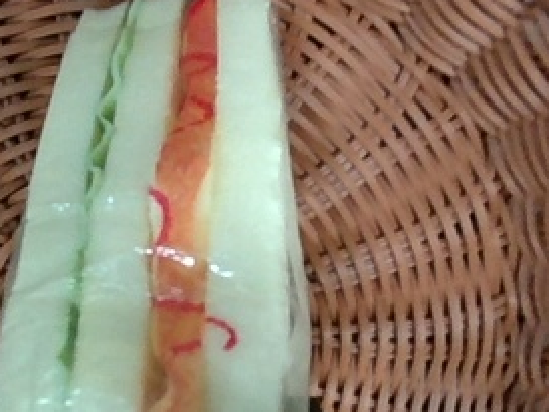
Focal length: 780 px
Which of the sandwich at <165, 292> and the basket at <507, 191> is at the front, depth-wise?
sandwich
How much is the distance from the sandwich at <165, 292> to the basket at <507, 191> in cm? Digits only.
10.1
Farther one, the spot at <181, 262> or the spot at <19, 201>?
spot at <19, 201>
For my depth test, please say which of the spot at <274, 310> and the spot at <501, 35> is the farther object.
spot at <501, 35>
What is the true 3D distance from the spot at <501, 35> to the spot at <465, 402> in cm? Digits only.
10.0
